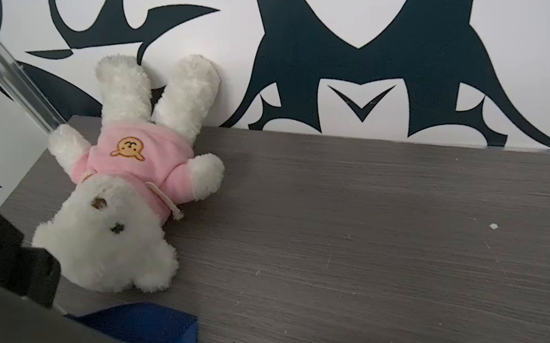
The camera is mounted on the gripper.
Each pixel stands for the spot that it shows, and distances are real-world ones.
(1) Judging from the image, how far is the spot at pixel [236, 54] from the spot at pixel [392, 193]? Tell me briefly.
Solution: Around 26.5 cm.
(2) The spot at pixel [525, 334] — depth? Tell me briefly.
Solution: 29.9 cm, roughly.
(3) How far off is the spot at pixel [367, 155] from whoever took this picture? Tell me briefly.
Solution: About 49.0 cm from the camera.
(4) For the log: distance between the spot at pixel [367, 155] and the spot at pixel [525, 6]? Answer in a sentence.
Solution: I get 21.5 cm.
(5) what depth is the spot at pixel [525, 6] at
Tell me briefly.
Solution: Looks like 35.5 cm.
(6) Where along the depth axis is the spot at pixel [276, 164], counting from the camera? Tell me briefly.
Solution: About 52.2 cm from the camera.
